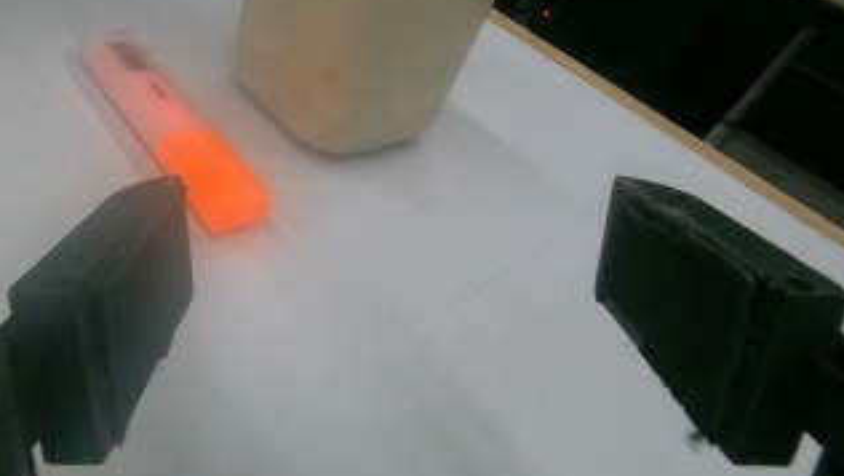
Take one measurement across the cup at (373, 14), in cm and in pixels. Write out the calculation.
True size ≈ 10.1 cm
Edge pixels: (241, 14), (487, 14)
Size in the image = 487 - 241 = 246 px
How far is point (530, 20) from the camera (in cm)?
194.3
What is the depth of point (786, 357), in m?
0.067
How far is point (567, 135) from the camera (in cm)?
34.8
